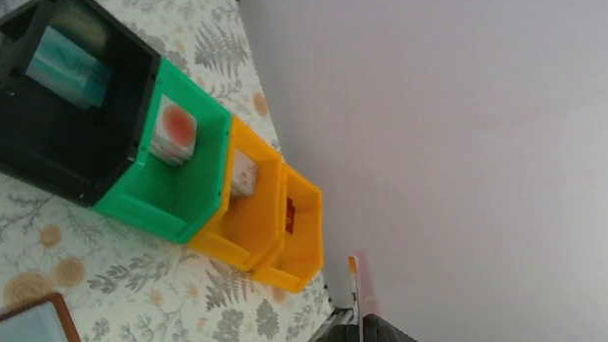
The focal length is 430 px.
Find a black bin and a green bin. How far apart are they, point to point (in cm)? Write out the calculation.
Black bin: pixel (63, 145), depth ~ 43.3 cm
Green bin: pixel (159, 188), depth ~ 53.4 cm
Offset in the image plane ~ 6.8 cm
Depth offset = 53.4 - 43.3 = 10.1 cm
Straight-line distance = sqrt(offset in the image plane**2 + depth offset**2) = sqrt(6.8**2 + 10.1**2) = 12.2 cm
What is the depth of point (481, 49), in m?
0.748
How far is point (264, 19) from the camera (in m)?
0.862
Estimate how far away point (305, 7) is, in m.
0.831
